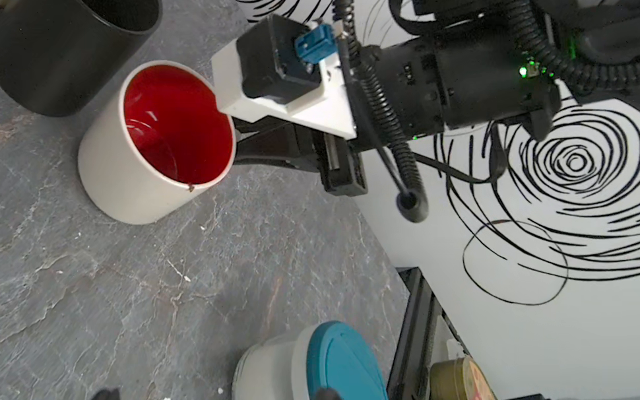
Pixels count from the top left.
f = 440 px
* **distance from camera to the spot at pixel x=564, y=56:** 9.6 inches.
* **camera depth of the spot at pixel x=62, y=255:** 10.0 inches.
* **depth at the spot at pixel x=550, y=181:** 24.5 inches.
* **direct distance the spot at pixel x=455, y=290–the spot at pixel x=480, y=223:** 4.2 inches.
* **3D distance between the spot at pixel x=550, y=181 and the spot at pixel x=564, y=56:** 16.2 inches.
* **shallower of the spot at pixel x=282, y=198 and the spot at pixel x=455, y=290:** The spot at pixel x=282, y=198.
* **closer one (the spot at pixel x=480, y=223, the spot at pixel x=419, y=92):** The spot at pixel x=419, y=92.
